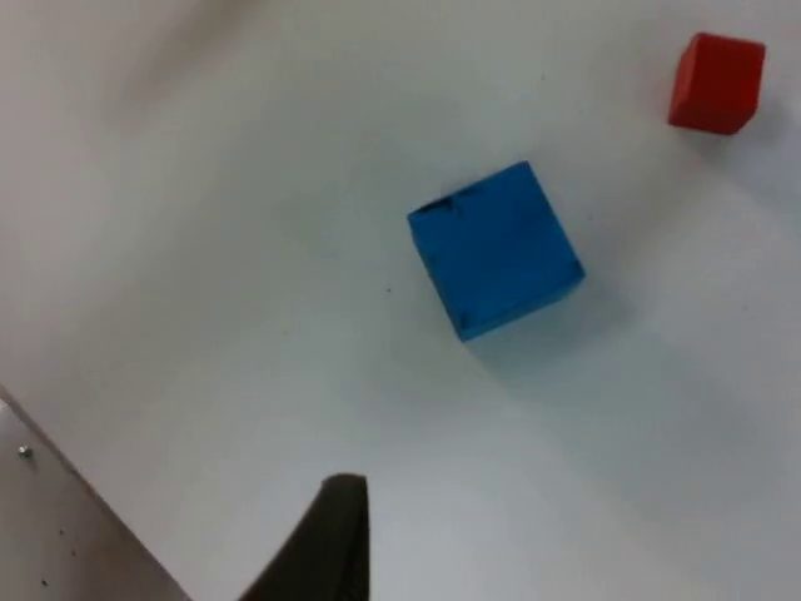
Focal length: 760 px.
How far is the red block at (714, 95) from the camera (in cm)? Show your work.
Physical size ≈ 3.8 cm
Opposite edges: (709, 131), (725, 36)
Size in pixels = sqrt((725 - 709)^2 + (131 - 36)^2) = 96 px
Distance = focal length * physical size / size in pixels = 760 * 3.8 / 96 = 30.1 cm
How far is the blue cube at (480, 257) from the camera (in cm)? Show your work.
Physical size ≈ 5.0 cm
Opposite edges: (432, 280), (557, 221)
Size in pixels = sqrt((557 - 432)^2 + (280 - 221)^2) = 138 px
Distance = focal length * physical size / size in pixels = 760 * 5.0 / 138 = 27.5 cm
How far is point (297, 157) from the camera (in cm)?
33.8
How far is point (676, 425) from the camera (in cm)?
31.0
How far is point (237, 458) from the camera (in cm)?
32.1
